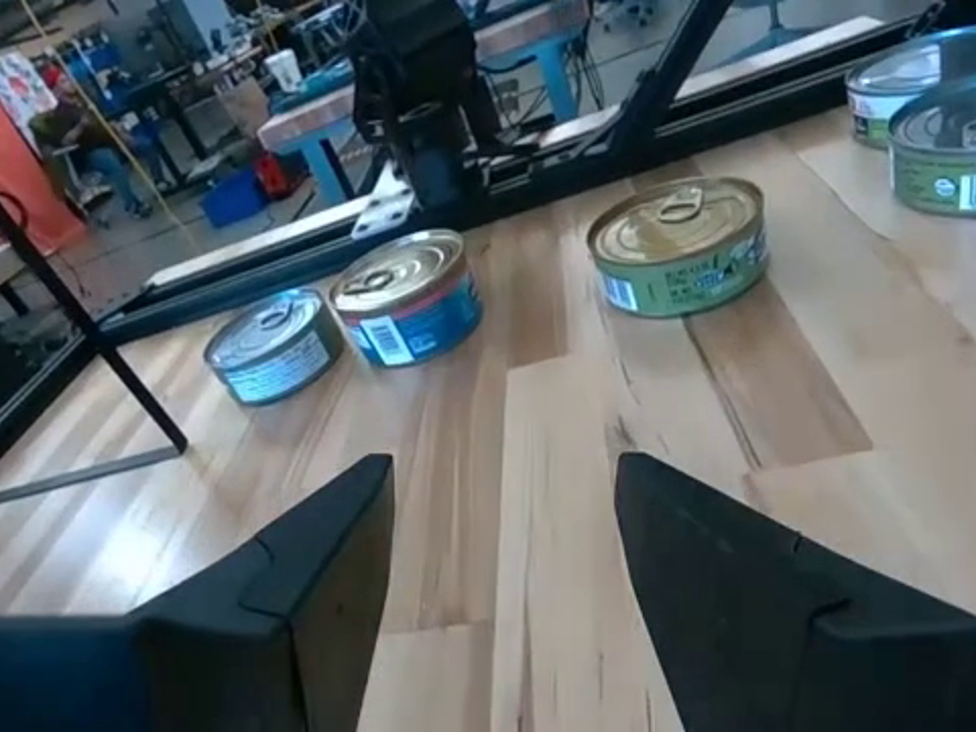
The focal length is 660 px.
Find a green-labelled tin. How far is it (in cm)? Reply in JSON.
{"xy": [678, 240], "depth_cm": 31.0}
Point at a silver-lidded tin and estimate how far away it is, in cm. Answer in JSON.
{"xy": [944, 57], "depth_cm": 37.5}
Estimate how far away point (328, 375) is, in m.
0.405
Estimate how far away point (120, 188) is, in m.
3.983
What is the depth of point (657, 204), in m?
0.345
